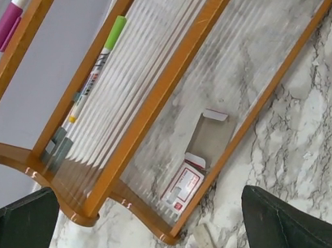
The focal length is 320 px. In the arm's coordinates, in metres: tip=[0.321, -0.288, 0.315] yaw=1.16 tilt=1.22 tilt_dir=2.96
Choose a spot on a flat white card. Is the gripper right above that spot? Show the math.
Flat white card: at (183, 184)
Where the gripper would land: (284, 224)
Offset right in the image ≈ -0.125 m
Offset up in the image ≈ 0.059 m
Image right, in the arm's axes = (cos(yaw), sin(yaw)) = (cos(1.16), sin(1.16)) = (0.399, 0.917)
Image up, in the arm's axes = (-sin(yaw), cos(yaw)) = (-0.917, 0.399)
Move = offset right × image right + offset up × image up = -0.125 × (0.399, 0.917) + 0.059 × (-0.917, 0.399) = (-0.104, -0.091) m
Target = tip + move = (0.321, -0.288) + (-0.104, -0.091) = (0.217, -0.379) m
Length of the move = √((-0.104)² + (-0.091)²) = 0.138 m
Lined up (within 0.02 m)? 0.138 ≥ 0.02, so no
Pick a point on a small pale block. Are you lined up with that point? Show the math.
Small pale block: at (206, 243)
Where the gripper would land: (284, 224)
Offset right in the image ≈ -0.101 m
Offset up in the image ≈ -0.022 m
Image right, in the arm's axes = (cos(yaw), sin(yaw)) = (cos(1.16), sin(1.16)) = (0.399, 0.917)
Image up, in the arm's axes = (-sin(yaw), cos(yaw)) = (-0.917, 0.399)
Move = offset right × image right + offset up × image up = -0.101 × (0.399, 0.917) + (-0.022) × (-0.917, 0.399) = (-0.020, -0.101) m
Target = tip + move = (0.321, -0.288) + (-0.020, -0.101) = (0.301, -0.389) m
Length of the move = √((-0.020)² + (-0.101)²) = 0.103 m
Lined up (within 0.02 m)? 0.103 ≥ 0.02, so no
